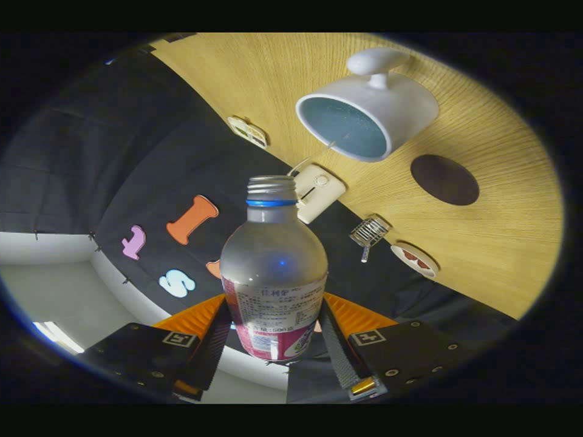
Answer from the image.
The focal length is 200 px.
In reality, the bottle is 5.9 cm wide.
